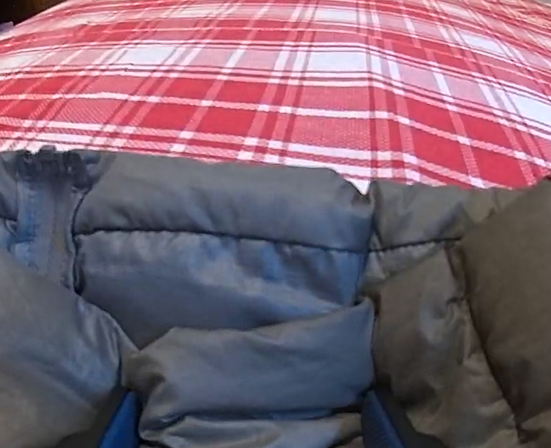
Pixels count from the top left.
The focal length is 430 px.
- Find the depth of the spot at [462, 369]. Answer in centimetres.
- Depth: 10.1 cm.
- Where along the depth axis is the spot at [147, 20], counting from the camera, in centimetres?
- Roughly 46.2 cm.
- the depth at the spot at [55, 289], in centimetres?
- The depth is 11.0 cm.
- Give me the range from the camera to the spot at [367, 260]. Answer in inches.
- Around 4.7 in.
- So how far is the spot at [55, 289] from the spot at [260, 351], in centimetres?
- 6.1 cm or so.
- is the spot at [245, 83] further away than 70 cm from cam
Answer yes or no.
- no
